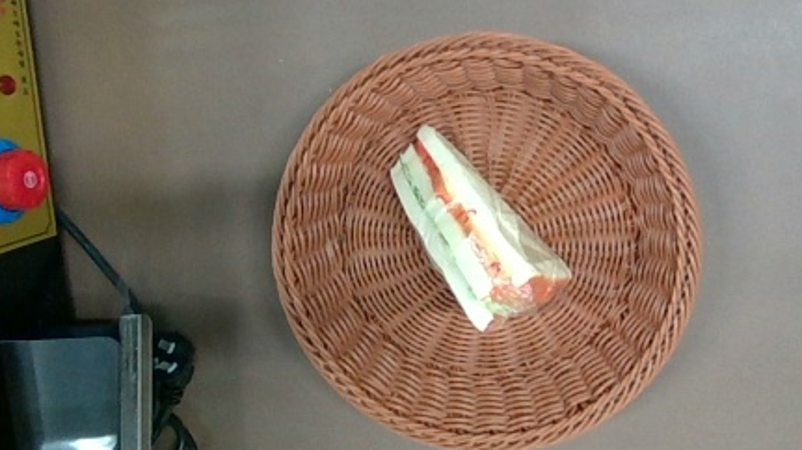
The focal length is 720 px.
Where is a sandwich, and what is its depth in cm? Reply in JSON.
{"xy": [475, 229], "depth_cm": 44.2}
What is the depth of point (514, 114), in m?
0.518
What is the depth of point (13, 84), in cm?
50.8
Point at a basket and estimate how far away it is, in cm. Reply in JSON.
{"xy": [637, 339], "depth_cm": 51.1}
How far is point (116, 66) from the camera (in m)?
0.546
